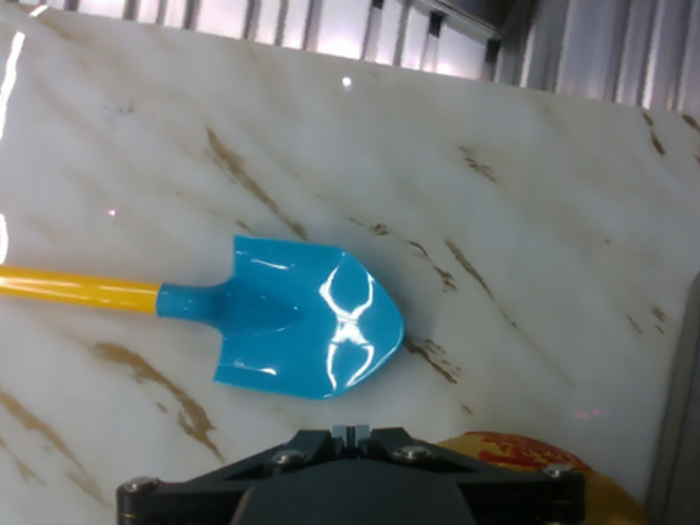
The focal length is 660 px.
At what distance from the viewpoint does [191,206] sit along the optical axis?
431mm

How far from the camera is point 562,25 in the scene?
0.43 metres

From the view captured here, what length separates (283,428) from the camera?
0.42 metres

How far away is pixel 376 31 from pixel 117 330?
0.26 m

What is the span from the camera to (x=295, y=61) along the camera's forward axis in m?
0.43

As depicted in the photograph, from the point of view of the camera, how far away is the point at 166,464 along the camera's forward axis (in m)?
0.43

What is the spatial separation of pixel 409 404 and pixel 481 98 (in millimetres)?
203

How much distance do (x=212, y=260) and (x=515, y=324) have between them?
200 millimetres

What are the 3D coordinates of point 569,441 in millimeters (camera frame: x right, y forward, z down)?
(139, 418, 113)

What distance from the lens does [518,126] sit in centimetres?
42.4

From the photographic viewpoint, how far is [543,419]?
1.374 ft

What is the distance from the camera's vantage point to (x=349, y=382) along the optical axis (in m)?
0.41

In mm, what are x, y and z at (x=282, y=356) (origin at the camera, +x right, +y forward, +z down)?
(-43, 415, 59)

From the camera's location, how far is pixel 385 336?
1.324 ft

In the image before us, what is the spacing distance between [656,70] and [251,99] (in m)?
0.26

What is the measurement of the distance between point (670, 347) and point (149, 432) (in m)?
0.34

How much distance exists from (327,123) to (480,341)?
17.3cm

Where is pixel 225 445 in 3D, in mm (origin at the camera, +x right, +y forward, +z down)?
(-80, 425, 117)
